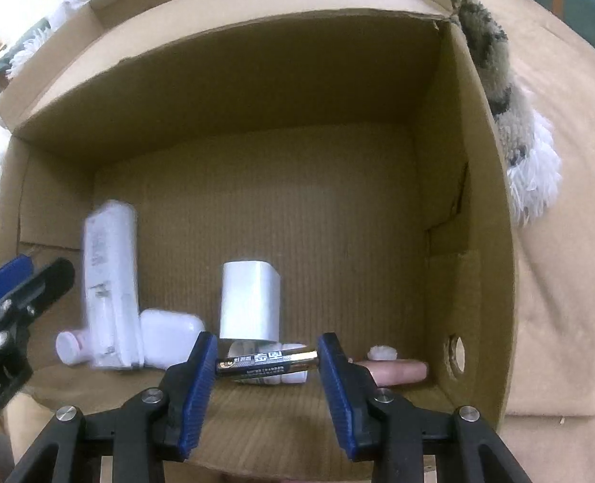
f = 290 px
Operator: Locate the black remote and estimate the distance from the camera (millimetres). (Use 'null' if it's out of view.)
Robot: null
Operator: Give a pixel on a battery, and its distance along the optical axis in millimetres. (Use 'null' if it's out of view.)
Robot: (271, 362), 118mm
